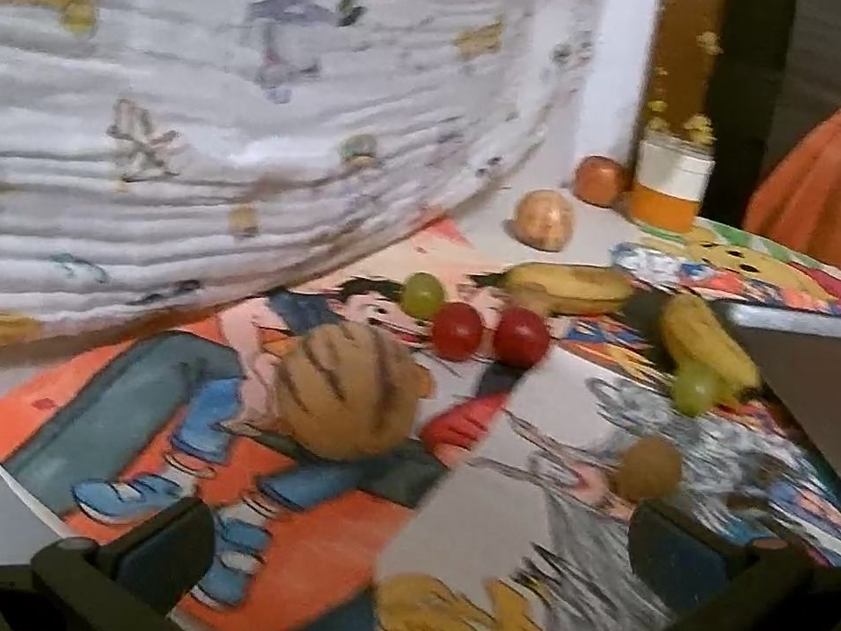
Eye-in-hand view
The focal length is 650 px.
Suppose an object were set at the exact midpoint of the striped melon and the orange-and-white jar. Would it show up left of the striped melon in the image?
no

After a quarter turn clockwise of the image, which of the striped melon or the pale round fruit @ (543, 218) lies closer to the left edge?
the striped melon

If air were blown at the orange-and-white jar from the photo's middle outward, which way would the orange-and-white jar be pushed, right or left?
right

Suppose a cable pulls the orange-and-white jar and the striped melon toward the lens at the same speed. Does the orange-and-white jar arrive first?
no

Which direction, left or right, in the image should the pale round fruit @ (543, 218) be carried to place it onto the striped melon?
left

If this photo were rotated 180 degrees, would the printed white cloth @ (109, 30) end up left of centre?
no

